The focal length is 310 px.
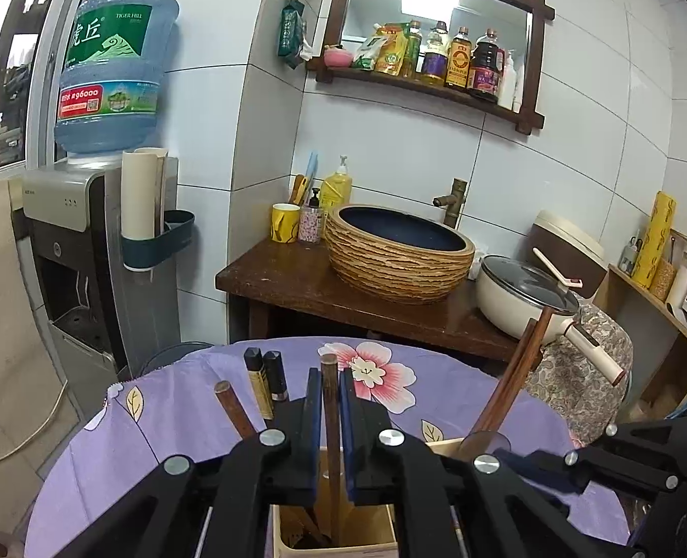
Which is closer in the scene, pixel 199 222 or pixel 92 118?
pixel 92 118

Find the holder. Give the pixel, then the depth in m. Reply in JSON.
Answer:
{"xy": [339, 556], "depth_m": 0.116}

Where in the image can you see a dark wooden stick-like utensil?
[330,415]

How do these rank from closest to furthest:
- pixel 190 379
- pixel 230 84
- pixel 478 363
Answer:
1. pixel 190 379
2. pixel 230 84
3. pixel 478 363

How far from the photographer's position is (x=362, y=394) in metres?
0.417

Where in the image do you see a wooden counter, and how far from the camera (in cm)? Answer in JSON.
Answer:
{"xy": [289, 284], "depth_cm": 69.7}

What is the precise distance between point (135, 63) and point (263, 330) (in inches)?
27.14

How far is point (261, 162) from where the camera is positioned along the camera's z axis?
76.7 cm

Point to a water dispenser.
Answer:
[92,252]

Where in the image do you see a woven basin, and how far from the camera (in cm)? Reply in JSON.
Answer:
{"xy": [399, 252], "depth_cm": 61.4}

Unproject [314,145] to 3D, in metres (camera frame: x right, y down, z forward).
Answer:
(-0.091, -0.448, 0.970)

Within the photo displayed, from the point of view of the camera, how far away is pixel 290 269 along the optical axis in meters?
0.760

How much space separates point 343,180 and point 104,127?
69.7 centimetres

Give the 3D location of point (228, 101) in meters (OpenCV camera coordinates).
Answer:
(-0.247, -0.396, 0.572)

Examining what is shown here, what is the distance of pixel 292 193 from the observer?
982 millimetres

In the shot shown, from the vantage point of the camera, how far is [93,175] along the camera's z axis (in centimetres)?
39.6

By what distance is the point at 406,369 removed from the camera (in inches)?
19.38

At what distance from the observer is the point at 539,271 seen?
0.727 meters

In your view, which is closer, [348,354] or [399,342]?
[348,354]

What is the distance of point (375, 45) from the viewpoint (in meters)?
0.731

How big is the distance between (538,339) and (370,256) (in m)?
0.478

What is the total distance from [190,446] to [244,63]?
0.706 m
